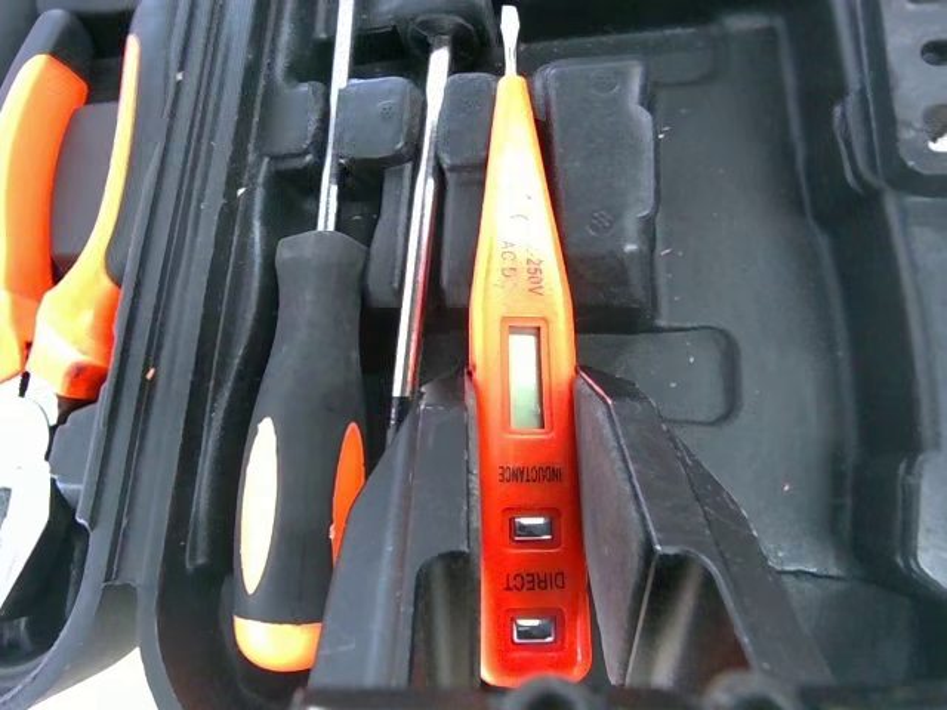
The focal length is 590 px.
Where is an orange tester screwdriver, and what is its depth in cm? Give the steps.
Position in the image: (515, 357)
Edge pixels: (471, 348), (575, 344)
Size in the image = √((575 − 471)² + (348 − 344)²) = 104 px
Physical size ≈ 1.7 cm
Distance = focal length × physical size / size in the image = 590 × 1.7 / 104 = 9.6 cm
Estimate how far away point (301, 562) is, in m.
0.106
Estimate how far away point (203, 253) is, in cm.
11.9
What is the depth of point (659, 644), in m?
0.063
